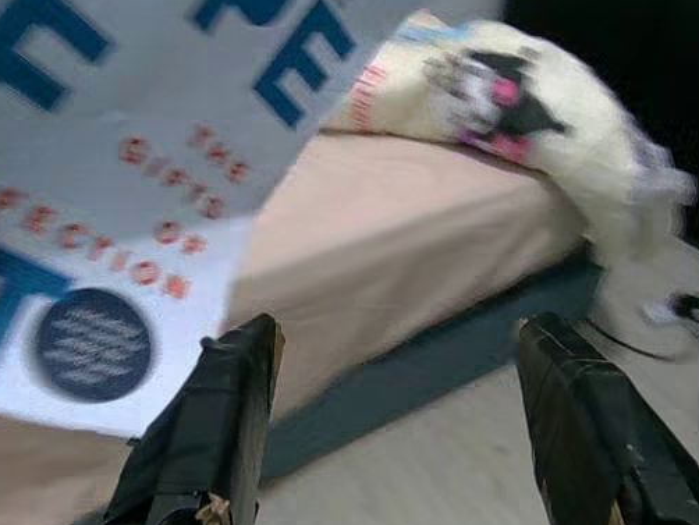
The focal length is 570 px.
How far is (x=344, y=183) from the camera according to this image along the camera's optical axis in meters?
0.816

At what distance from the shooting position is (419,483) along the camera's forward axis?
36.22 inches

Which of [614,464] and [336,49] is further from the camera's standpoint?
[336,49]

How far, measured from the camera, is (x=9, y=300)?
16.7 centimetres

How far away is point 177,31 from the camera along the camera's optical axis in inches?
7.09

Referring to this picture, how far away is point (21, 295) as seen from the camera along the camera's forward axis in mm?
169

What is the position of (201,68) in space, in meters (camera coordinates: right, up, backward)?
(-0.050, 0.065, -0.191)

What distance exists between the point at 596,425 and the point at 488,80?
2.651 feet

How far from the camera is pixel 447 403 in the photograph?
1.043 m

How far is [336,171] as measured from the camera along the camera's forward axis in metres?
0.834

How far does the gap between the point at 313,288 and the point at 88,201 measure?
1.776 feet

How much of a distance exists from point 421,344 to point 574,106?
40.5 cm

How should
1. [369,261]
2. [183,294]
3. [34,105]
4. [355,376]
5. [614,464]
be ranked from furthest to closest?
[355,376] > [369,261] > [183,294] > [34,105] > [614,464]

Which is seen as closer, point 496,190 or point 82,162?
point 82,162

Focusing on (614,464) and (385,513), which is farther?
(385,513)

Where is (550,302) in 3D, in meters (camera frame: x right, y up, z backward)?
(0.356, -0.072, -1.006)

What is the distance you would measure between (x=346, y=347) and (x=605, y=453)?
719 millimetres

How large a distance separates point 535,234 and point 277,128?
709mm

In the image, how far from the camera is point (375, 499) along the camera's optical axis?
0.901 metres

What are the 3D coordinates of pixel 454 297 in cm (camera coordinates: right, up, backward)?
(15.4, -5.1, -83.2)

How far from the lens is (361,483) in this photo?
3.018 feet

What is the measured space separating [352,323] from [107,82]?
620mm

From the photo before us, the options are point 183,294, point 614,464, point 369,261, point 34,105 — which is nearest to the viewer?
point 614,464
